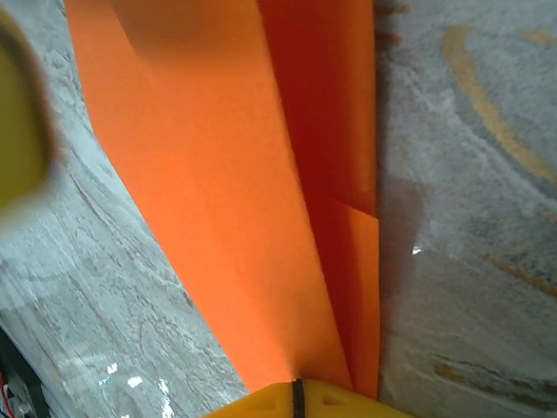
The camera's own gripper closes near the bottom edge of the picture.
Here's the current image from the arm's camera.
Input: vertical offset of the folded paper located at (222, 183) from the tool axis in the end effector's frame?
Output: 0.049 m up
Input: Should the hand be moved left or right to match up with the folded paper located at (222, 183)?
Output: left
